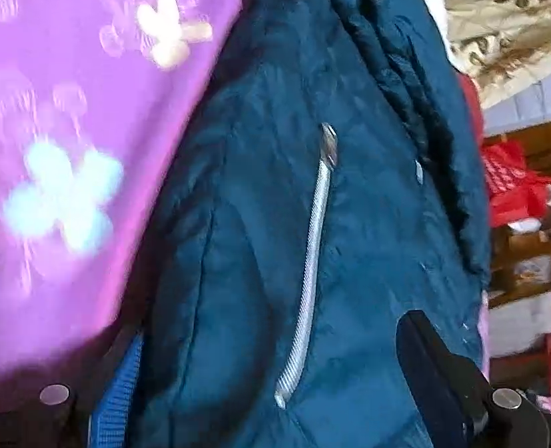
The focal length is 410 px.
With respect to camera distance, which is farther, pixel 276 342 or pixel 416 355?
pixel 276 342

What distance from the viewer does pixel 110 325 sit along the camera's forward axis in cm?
11.5

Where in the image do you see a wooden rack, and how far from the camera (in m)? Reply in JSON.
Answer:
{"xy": [544, 254], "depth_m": 1.350}

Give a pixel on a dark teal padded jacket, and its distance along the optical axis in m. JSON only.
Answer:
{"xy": [284, 247], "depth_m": 0.163}

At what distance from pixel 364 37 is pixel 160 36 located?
198mm

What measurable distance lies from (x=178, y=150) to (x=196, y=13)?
76 millimetres

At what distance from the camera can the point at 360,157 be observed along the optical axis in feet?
0.828

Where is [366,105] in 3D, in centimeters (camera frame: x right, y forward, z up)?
(6.4, 27.6, 8.4)

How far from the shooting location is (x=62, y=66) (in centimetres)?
11.4

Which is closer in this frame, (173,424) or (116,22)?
(173,424)

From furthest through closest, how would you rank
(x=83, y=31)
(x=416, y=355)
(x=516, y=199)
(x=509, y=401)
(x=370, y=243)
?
(x=516, y=199)
(x=370, y=243)
(x=83, y=31)
(x=416, y=355)
(x=509, y=401)

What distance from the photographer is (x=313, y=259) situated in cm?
18.2

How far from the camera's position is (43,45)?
10.8 centimetres

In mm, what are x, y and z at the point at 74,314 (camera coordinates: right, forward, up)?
(-57, 105, -26)

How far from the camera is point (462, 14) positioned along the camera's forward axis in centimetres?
100.7

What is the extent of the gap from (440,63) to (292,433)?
342mm

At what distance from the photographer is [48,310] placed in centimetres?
9.8

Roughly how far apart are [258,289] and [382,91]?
270 mm

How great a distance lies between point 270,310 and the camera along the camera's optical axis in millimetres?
144
